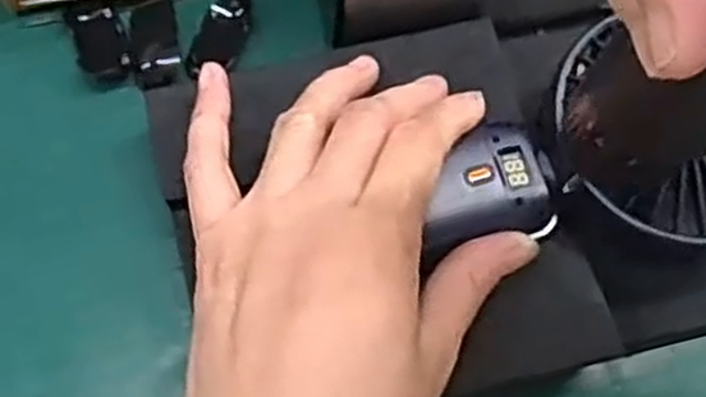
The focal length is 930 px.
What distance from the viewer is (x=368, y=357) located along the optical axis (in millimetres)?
264

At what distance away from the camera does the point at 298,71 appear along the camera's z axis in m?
0.381

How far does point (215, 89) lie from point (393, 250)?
9.2 cm

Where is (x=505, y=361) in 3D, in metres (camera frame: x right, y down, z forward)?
(0.050, 0.054, 0.314)

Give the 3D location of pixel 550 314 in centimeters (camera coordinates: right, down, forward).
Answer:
(6.6, 3.9, 31.8)

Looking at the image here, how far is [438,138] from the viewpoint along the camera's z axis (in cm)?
29.6

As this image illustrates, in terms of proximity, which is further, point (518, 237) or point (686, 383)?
point (686, 383)

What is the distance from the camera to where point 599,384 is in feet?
1.168

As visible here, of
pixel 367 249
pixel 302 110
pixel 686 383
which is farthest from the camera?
pixel 686 383

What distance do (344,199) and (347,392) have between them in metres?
0.059

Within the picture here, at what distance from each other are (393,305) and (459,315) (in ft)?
0.111

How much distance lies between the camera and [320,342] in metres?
0.262

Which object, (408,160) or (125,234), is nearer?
(408,160)

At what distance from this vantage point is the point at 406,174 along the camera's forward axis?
28.7cm

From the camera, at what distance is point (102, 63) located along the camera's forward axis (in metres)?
0.374

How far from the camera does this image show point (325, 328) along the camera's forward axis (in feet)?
0.862

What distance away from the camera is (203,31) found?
0.383 metres

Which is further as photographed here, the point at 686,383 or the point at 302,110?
the point at 686,383

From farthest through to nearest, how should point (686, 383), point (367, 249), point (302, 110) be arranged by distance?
point (686, 383) → point (302, 110) → point (367, 249)

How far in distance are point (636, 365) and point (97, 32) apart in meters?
0.249

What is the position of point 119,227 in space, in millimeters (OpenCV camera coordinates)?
(-93, 12, 365)

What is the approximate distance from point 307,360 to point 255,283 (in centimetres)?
2.9
